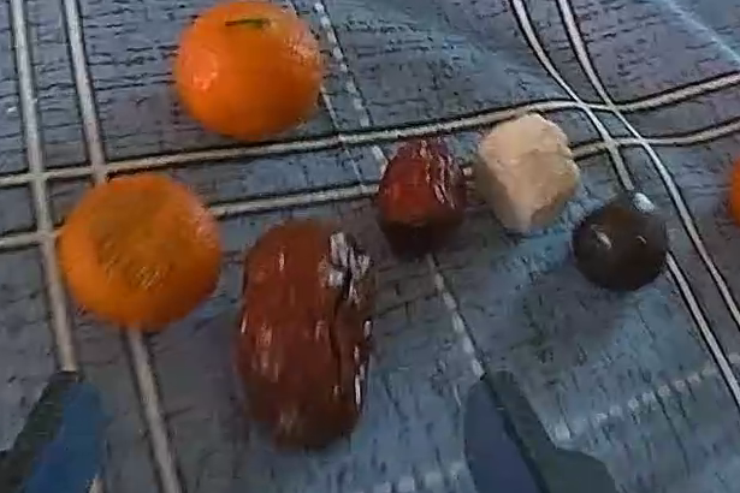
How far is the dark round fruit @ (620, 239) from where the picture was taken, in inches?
6.6 in

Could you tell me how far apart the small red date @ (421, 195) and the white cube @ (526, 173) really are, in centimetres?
2.6 cm

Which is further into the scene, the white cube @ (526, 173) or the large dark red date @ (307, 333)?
the white cube

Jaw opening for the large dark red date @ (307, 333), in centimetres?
2.5 cm

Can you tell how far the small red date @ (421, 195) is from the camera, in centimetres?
16.6 cm

